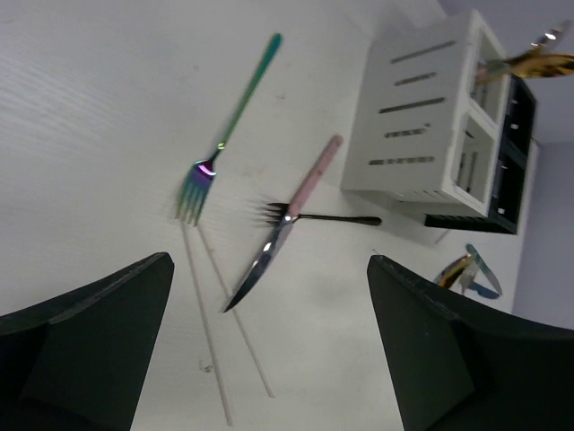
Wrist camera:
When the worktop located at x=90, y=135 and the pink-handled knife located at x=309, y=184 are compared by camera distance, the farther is the pink-handled knife.
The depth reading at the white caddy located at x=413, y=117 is 36.8 centimetres.
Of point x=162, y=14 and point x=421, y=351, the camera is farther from point x=162, y=14.
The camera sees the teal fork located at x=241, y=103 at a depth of 32.8 centimetres.
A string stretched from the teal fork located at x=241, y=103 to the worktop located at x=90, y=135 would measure 13.5 centimetres.
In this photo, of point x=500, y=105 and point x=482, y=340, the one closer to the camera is point x=482, y=340.
